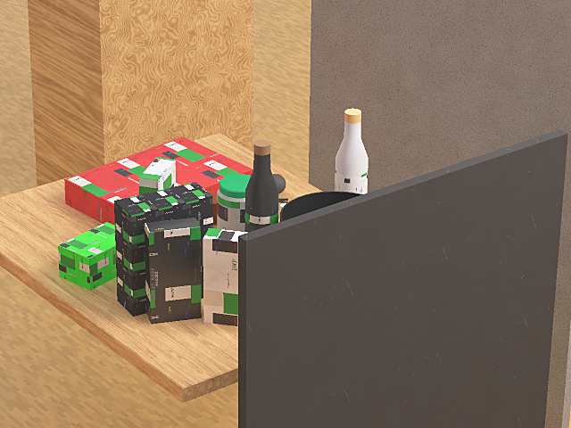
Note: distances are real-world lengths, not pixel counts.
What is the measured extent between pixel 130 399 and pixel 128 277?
1021 millimetres

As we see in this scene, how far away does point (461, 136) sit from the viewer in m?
3.85

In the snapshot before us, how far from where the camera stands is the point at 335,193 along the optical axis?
3587 millimetres

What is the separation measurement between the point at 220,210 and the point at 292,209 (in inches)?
5.78

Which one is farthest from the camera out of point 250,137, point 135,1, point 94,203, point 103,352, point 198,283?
point 250,137

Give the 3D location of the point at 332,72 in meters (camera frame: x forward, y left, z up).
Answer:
(4.142, -0.098, 0.296)

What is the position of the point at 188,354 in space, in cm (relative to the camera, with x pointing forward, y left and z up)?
(328.9, 16.1, -23.3)

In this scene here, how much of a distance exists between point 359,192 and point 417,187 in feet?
1.92

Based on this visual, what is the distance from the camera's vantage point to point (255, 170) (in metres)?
3.50

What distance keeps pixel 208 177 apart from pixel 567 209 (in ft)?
2.24

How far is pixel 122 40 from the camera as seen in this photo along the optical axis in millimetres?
4844

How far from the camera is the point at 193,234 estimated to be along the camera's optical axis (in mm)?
3323

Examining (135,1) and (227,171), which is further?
(135,1)

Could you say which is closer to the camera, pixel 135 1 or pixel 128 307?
pixel 128 307

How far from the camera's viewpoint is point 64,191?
3.84 m

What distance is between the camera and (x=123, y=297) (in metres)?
3.42

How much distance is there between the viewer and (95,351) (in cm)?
453.4

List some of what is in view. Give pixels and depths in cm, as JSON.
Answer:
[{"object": "box", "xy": [173, 270], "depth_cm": 334.3}]
